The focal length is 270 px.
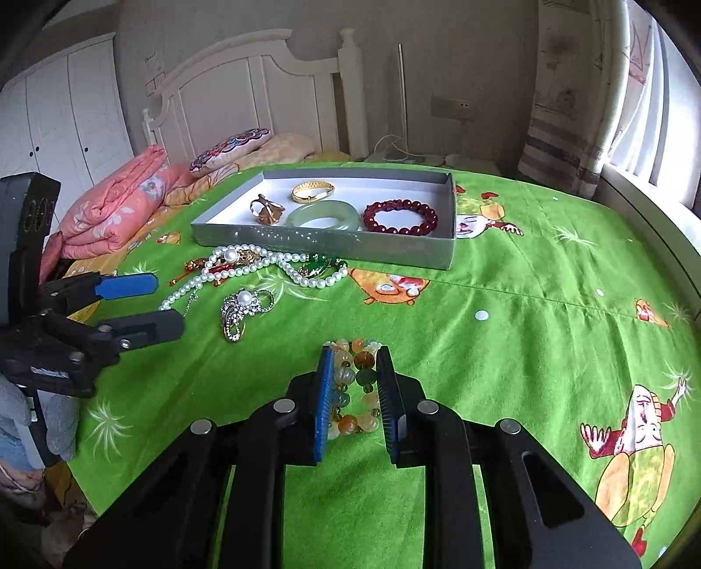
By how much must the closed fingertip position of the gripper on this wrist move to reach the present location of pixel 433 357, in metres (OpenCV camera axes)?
(0.050, 0.006, 0.032)

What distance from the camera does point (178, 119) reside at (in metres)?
1.12

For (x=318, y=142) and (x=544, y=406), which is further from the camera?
(x=318, y=142)

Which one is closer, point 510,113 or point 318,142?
point 510,113

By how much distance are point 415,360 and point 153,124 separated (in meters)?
2.06

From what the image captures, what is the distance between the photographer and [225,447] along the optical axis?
0.06m

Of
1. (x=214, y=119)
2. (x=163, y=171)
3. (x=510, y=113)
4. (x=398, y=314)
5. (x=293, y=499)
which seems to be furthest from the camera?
(x=214, y=119)

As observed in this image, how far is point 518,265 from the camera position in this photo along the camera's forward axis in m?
0.21

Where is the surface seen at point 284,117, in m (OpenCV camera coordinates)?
(-0.309, -0.767, 1.002)

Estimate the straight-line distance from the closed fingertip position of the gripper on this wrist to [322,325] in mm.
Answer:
65

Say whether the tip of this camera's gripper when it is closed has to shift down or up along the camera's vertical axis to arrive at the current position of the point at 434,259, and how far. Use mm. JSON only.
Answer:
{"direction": "up", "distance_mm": 61}

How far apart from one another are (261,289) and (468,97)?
1026 mm

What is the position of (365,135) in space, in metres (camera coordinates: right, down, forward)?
(0.050, -0.627, 0.970)

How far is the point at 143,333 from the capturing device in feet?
0.35

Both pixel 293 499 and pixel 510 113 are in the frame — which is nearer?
pixel 293 499

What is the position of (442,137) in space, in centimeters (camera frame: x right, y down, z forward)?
(34.9, -59.7, 89.9)

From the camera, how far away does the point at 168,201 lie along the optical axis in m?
0.92

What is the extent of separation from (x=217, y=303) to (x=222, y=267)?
45 millimetres

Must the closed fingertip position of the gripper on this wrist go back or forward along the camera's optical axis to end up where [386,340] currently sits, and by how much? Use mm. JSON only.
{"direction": "forward", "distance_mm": 46}

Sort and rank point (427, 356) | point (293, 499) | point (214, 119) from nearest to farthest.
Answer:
point (293, 499)
point (427, 356)
point (214, 119)

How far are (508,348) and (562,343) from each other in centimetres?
4.7

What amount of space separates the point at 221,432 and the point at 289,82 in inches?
49.09

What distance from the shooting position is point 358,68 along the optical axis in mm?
772

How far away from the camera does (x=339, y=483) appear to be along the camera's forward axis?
11.0cm

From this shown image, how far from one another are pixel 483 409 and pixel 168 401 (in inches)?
8.07

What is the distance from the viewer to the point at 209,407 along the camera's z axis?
0.14 metres

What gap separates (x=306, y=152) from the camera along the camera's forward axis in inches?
39.09
